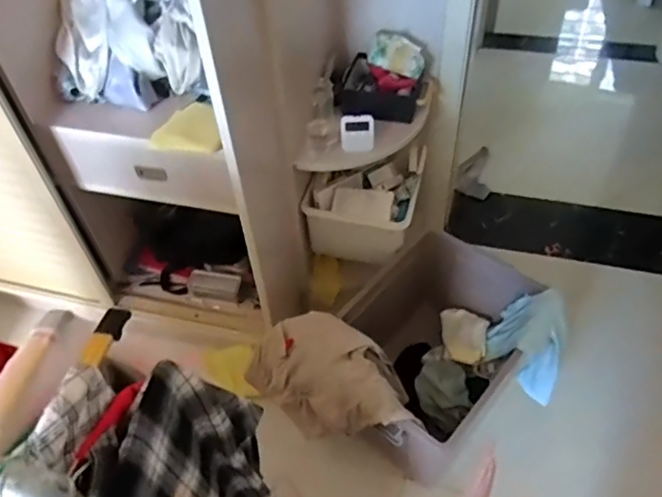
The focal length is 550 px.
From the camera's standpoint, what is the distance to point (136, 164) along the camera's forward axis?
1.186 meters

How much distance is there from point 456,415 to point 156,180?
873 millimetres

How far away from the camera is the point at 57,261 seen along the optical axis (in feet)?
4.775

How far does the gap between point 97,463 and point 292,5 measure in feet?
3.380

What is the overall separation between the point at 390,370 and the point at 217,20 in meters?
0.819

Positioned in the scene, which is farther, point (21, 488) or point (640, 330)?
point (640, 330)

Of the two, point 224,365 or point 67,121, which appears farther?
point 224,365

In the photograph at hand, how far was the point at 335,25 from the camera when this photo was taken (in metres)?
1.278

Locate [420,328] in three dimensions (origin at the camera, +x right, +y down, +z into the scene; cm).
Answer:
(25.3, 22.5, 156.5)

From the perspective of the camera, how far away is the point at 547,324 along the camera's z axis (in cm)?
118.9

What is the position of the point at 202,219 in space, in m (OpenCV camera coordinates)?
(-0.370, -0.084, 1.591)

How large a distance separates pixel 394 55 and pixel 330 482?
1.011 m

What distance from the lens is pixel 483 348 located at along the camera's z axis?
1368 mm

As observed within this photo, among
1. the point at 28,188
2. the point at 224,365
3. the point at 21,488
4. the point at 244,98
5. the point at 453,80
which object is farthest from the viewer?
the point at 224,365

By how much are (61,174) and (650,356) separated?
4.913 ft

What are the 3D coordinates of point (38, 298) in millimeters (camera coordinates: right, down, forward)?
(-864, 147, 1626)

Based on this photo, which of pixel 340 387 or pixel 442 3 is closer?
pixel 340 387

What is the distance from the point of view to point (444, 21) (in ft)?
4.155

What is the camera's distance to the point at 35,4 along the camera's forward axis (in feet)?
3.707

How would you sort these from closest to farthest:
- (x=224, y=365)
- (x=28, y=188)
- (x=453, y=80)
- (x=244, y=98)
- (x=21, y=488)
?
(x=21, y=488) < (x=244, y=98) < (x=28, y=188) < (x=453, y=80) < (x=224, y=365)

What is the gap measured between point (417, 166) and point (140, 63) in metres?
0.681

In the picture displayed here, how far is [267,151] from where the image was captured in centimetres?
117.2

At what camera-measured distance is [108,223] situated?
151.4 centimetres
